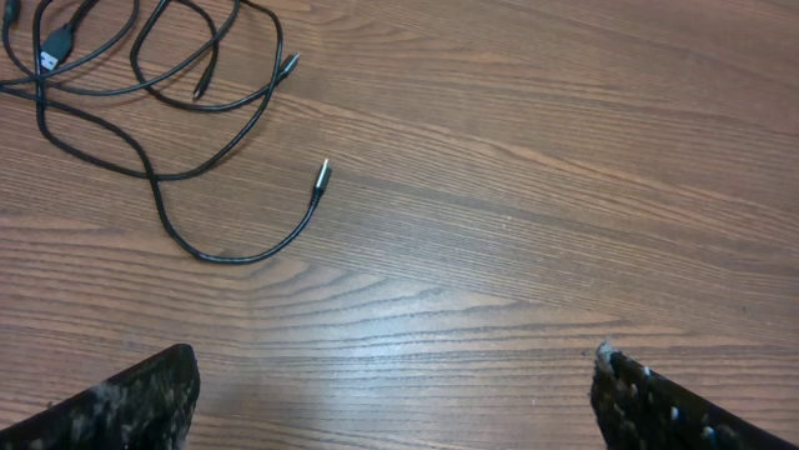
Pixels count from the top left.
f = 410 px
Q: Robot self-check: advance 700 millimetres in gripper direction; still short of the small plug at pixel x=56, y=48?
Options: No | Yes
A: No
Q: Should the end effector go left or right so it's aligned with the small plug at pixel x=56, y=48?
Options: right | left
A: left
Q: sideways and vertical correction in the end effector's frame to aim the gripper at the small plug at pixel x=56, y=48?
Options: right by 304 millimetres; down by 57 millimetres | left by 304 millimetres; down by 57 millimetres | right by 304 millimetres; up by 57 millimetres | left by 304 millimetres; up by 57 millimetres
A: left by 304 millimetres; up by 57 millimetres
